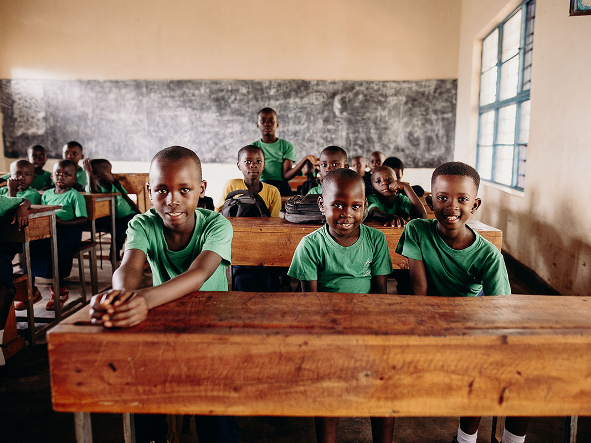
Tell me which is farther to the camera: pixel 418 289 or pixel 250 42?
pixel 250 42

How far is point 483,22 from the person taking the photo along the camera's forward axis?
16.2ft

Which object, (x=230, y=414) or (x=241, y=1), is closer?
(x=230, y=414)

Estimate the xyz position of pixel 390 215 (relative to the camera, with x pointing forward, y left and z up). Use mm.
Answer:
(2328, -533, 36)

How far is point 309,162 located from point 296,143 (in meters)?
2.47

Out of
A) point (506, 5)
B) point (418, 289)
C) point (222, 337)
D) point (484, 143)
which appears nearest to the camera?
point (222, 337)

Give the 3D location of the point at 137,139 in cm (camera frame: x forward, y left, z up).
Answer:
(666, 249, 129)

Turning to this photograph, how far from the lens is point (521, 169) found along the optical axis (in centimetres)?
414

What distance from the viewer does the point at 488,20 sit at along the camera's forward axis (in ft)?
15.7

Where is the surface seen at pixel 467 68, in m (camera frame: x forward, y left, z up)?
(5.64, -2.35, 2.08)

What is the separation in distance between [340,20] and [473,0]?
1838 mm

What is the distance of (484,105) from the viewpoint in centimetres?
538

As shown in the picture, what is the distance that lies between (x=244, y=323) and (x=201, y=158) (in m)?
5.86

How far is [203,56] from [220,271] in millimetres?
5762

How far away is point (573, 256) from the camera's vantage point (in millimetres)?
2825

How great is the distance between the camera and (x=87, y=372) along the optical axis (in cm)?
87

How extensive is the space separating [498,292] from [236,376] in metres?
0.95

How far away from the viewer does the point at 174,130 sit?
6585mm

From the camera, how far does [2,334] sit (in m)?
2.28

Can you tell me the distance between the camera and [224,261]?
1.38 meters

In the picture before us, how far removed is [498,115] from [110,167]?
444 centimetres

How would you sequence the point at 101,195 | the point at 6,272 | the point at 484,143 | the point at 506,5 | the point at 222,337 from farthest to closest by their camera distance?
the point at 484,143 → the point at 506,5 → the point at 101,195 → the point at 6,272 → the point at 222,337
